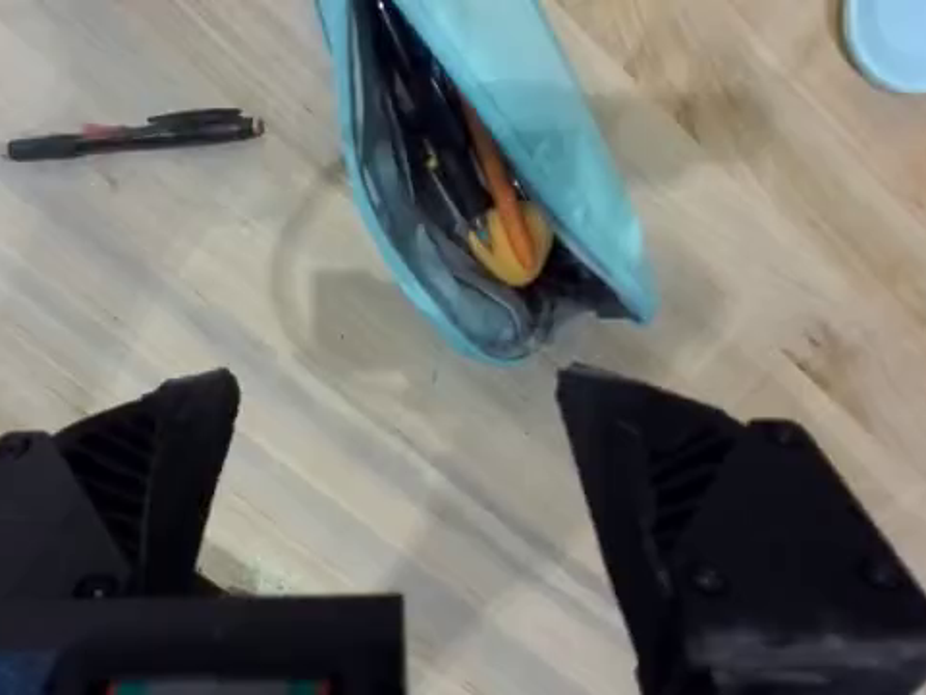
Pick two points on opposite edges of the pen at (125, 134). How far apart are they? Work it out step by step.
Physical span ≈ 13.3 cm
Edge pixels: (5, 147), (261, 120)
Span in pixels = √((261 - 5)² + (147 - 120)²) = 257 px
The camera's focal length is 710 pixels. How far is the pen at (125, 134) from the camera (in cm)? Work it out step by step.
Depth = focal length × physical span / span in pixels = 710 × 13.3 / 257 = 36.7 cm
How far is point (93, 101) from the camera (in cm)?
36.0
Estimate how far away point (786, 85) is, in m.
0.342
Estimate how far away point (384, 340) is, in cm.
39.4
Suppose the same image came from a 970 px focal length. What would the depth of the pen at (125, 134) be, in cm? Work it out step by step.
Depth = focal length × physical span / span in pixels = 970 × 13.3 / 257 = 50.2 cm
